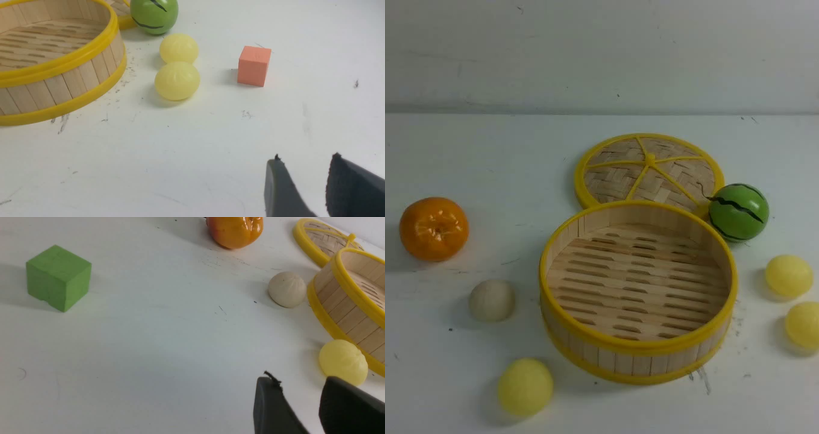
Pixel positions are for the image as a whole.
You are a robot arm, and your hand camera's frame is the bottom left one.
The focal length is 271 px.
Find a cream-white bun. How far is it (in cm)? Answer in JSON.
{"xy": [287, 289], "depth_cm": 35.4}
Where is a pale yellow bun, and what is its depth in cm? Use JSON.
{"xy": [343, 362], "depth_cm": 29.1}
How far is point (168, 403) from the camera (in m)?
0.212
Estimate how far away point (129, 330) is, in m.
0.245
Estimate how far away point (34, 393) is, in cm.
18.1
